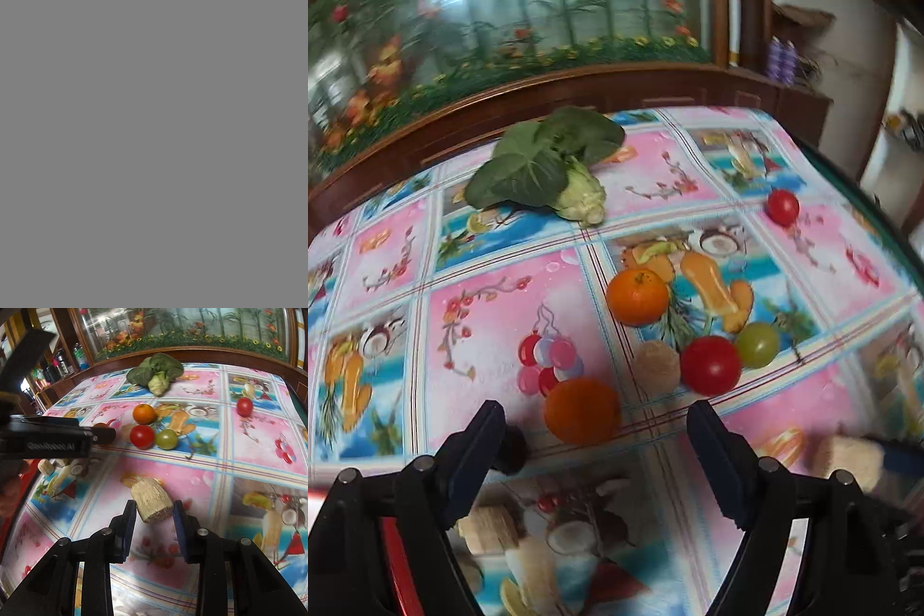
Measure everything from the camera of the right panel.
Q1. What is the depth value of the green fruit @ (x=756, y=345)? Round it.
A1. 14 centimeters

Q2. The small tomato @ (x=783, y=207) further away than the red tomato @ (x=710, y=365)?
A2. yes

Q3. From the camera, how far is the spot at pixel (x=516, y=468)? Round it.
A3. 12 centimeters

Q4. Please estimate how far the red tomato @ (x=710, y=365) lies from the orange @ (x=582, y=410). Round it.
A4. 6 centimeters

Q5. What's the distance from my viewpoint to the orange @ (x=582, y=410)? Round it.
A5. 11 centimeters

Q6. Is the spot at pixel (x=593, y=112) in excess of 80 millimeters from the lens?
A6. yes

